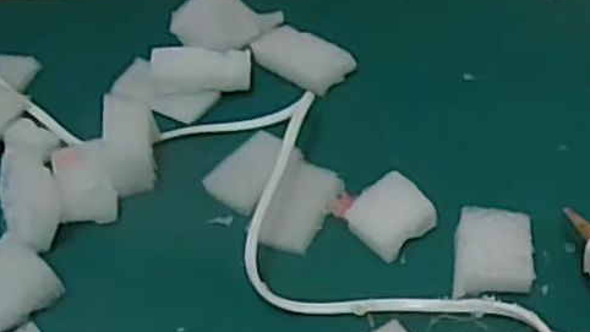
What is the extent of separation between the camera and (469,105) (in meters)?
0.436

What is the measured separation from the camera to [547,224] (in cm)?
37.1

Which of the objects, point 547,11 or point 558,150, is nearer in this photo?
point 558,150

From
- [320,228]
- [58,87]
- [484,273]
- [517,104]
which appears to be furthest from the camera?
[58,87]

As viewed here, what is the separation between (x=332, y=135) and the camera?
0.428 m

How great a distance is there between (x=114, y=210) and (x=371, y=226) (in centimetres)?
12.7

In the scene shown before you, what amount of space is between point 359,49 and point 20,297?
22.1 centimetres

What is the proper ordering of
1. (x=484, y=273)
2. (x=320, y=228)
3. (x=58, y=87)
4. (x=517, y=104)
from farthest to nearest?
(x=58, y=87) > (x=517, y=104) > (x=320, y=228) > (x=484, y=273)

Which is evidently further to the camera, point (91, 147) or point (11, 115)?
point (11, 115)

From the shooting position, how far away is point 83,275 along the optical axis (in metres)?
0.388

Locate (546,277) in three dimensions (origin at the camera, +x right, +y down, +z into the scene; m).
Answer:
(0.110, 0.049, 0.351)

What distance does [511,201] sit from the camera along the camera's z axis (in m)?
0.384

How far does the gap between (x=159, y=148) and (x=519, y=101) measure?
0.627 feet

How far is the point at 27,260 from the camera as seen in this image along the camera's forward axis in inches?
14.72

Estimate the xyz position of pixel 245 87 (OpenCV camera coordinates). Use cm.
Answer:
(-2.6, -4.2, 45.6)

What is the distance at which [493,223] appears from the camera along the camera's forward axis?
0.350m

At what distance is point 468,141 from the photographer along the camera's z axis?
41.9 cm

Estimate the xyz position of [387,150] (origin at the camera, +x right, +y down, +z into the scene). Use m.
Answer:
(0.047, -0.008, 0.417)

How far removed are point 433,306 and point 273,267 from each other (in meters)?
0.076

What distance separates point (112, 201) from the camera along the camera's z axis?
1.352 feet

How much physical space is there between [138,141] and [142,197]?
28 millimetres

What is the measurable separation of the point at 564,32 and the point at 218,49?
0.195 m

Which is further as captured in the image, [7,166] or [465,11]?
[465,11]
